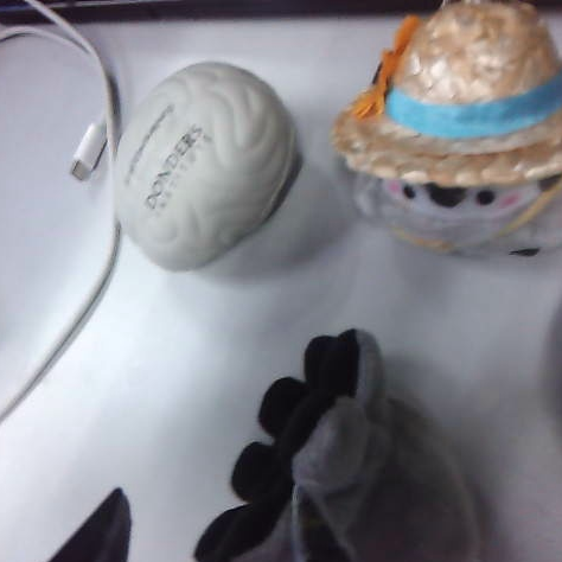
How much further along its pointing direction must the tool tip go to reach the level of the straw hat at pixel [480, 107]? 6.5 centimetres
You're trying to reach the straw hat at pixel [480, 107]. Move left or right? right
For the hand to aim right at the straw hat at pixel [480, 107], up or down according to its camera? up
